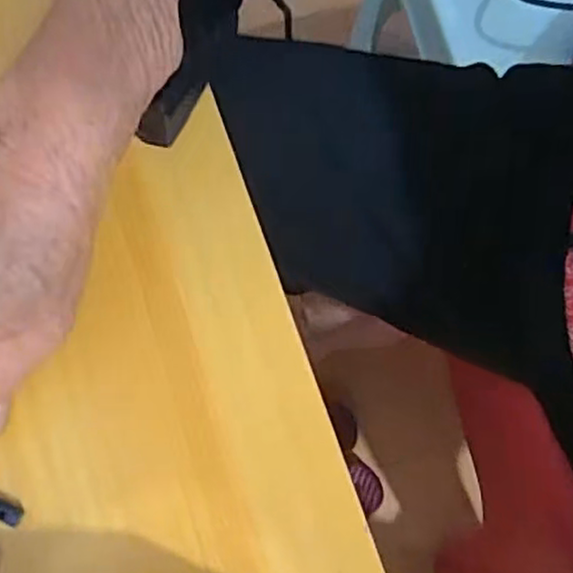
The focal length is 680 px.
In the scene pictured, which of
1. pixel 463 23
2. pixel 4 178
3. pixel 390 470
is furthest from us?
pixel 390 470

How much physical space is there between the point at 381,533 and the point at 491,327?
0.431 metres

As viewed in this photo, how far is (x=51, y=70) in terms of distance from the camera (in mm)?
239

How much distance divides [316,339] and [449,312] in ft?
0.996

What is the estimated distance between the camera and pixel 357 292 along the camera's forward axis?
43.2 cm

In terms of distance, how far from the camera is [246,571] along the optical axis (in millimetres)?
265

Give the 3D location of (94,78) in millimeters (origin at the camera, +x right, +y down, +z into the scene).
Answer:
(-65, -70, 234)

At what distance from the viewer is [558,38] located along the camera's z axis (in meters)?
0.607

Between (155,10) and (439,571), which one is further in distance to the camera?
(439,571)

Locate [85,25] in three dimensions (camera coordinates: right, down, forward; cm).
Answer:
(-7.0, -9.0, 24.0)

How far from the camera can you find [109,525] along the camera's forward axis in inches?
10.69

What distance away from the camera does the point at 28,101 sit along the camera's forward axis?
0.783ft

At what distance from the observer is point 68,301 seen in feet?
0.815

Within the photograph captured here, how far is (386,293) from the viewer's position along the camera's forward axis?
0.430 m

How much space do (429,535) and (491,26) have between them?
52.5 centimetres

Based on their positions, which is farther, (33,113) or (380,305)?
(380,305)

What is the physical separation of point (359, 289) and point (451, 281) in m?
0.056

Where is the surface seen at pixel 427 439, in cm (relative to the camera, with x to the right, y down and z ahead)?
(16.4, 17.8, 78.6)

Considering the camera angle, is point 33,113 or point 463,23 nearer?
point 33,113

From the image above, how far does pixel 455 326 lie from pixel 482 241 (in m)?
0.056

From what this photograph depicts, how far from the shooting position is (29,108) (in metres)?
0.238

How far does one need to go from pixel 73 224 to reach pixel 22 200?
1.9cm

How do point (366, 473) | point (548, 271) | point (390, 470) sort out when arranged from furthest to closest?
1. point (390, 470)
2. point (366, 473)
3. point (548, 271)
